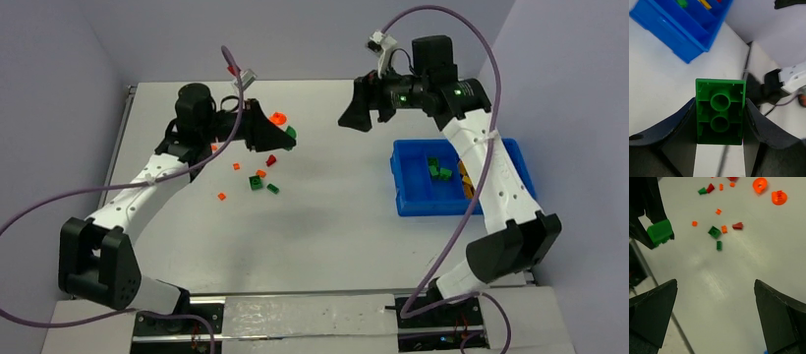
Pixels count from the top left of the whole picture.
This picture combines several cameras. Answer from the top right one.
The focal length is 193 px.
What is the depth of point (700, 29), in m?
0.533
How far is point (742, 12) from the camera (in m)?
0.754
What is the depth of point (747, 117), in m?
0.105
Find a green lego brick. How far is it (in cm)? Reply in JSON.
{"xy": [720, 111], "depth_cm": 12.8}
